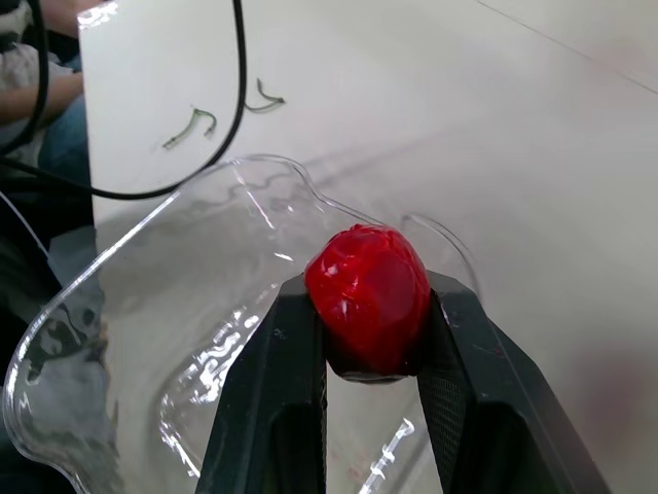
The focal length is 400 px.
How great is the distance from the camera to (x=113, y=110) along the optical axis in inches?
16.02

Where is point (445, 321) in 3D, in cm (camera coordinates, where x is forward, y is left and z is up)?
(7.0, -2.0, -1.3)

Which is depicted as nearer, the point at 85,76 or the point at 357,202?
the point at 357,202

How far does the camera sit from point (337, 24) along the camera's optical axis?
39.9cm

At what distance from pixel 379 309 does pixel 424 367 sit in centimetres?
1.9

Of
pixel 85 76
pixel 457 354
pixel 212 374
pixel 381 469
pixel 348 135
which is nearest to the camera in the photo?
pixel 457 354

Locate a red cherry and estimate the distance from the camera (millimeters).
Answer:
[368,289], 69 millimeters

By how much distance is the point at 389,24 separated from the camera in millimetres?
379

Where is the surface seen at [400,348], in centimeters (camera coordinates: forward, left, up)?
(7.1, -1.2, -1.8)

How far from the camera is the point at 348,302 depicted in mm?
69

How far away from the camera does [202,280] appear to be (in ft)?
0.84

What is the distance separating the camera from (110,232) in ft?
0.99

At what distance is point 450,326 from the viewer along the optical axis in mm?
69

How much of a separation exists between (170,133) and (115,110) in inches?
3.74

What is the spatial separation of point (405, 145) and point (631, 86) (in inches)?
6.07

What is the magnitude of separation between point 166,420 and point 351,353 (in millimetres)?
184

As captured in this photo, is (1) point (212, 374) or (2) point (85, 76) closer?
(1) point (212, 374)

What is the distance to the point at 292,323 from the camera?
0.07 metres
